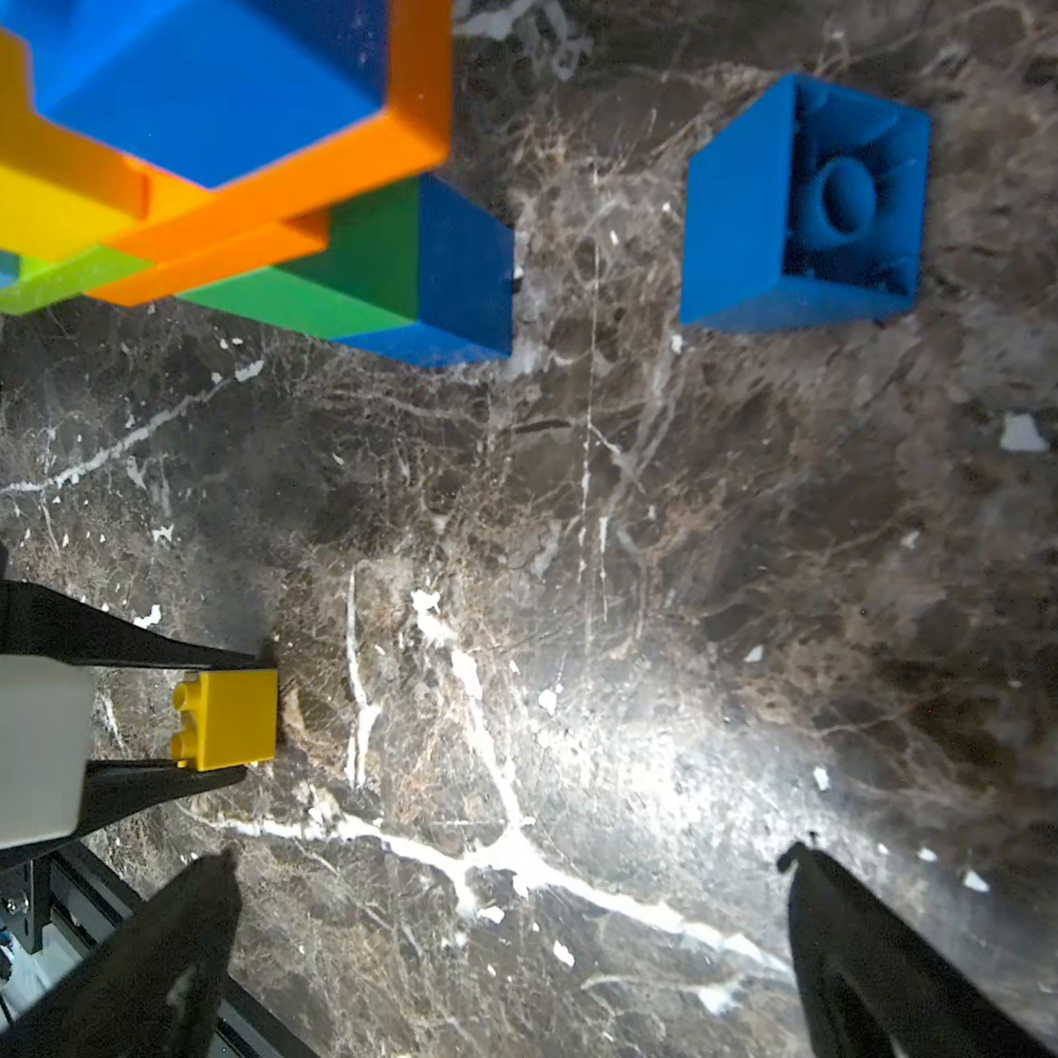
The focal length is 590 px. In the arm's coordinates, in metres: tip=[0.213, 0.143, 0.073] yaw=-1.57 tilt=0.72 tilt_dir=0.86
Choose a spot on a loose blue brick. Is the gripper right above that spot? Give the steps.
Loose blue brick: pixel (799, 200)
Spot straight below the gripper: (650, 756)
Gap right in the picture ≈ 0.035 m
Gap up in the picture ≈ 0.108 m
Picture right, in the arm's axes = (cos(yaw), sin(yaw)) = (cos(-1.57), sin(-1.57)) = (0.001, -1.000)
Picture up, in the arm's axes = (-sin(yaw), cos(yaw)) = (1.000, 0.001)
Move = gap right * picture right + gap up * picture up = 0.035 * (0.001, -1.000) + 0.108 * (1.000, 0.001) = (0.108, -0.035) m
New position = tip + move = (0.213, 0.143) + (0.108, -0.035) = (0.321, 0.108) m
Length of the move = sqrt(0.108^2 + (-0.035)^2) = 0.114 m
Lined up (within 0.02 m)? 0.114 >= 0.02, so no
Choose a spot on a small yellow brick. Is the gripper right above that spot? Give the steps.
Small yellow brick: pixel (226, 720)
Spot straight below the gripper: (650, 756)
Gap right in the picture ≈ -0.150 m
Gap up in the picture ≈ -0.012 m, after correcting for the viewing angle (in raw pixels, the point is above the landing spot)
Picture right, in the arm's axes = (cos(yaw), sin(yaw)) = (cos(-1.57), sin(-1.57)) = (0.001, -1.000)
Picture up, in the arm's axes = (-sin(yaw), cos(yaw)) = (1.000, 0.001)
Move = gap right * picture right + gap up * picture up = -0.150 * (0.001, -1.000) + (-0.012) * (1.000, 0.001) = (-0.012, 0.150) m
New position = tip + move = (0.213, 0.143) + (-0.012, 0.150) = (0.201, 0.293) m
Length of the move = sqrt((-0.012)^2 + 0.150^2) = 0.150 m
Lined up (within 0.02 m)? 0.150 >= 0.02, so no
